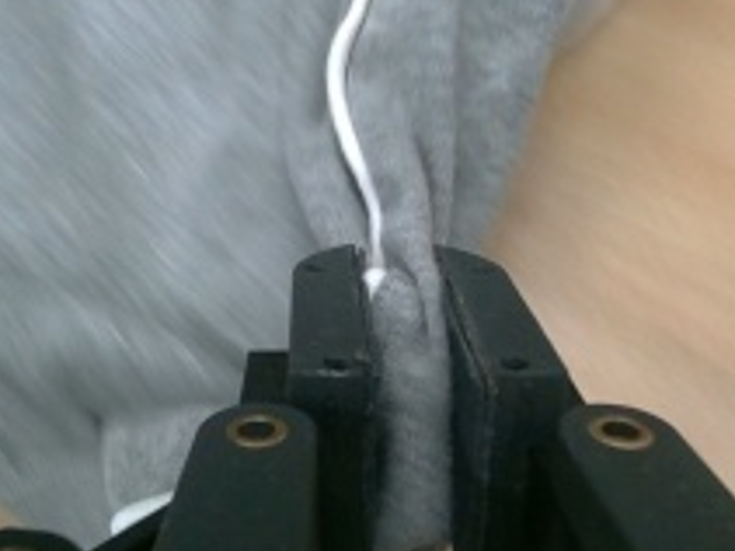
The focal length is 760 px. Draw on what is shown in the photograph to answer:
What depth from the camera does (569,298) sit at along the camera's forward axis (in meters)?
0.147

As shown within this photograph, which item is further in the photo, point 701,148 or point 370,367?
point 701,148

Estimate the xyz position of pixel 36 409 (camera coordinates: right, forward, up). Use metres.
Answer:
(-0.058, 0.129, -0.023)

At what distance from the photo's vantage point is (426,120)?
0.119 metres

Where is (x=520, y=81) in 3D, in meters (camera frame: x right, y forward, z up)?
(0.028, 0.139, 0.035)

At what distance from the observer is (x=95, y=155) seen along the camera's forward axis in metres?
0.156

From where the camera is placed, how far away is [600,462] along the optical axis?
0.066 metres

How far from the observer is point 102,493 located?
0.408 feet

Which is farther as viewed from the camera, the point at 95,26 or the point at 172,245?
the point at 95,26

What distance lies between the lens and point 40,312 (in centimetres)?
13.7

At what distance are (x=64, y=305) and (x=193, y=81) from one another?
0.185ft

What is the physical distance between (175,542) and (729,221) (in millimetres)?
131

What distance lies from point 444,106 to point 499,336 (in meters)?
0.052

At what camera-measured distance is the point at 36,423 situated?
0.421 ft

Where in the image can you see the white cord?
(339,71)

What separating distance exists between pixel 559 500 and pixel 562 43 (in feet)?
0.414

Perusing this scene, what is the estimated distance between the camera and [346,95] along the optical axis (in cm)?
11.9

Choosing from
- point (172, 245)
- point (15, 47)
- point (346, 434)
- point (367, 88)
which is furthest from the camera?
point (15, 47)
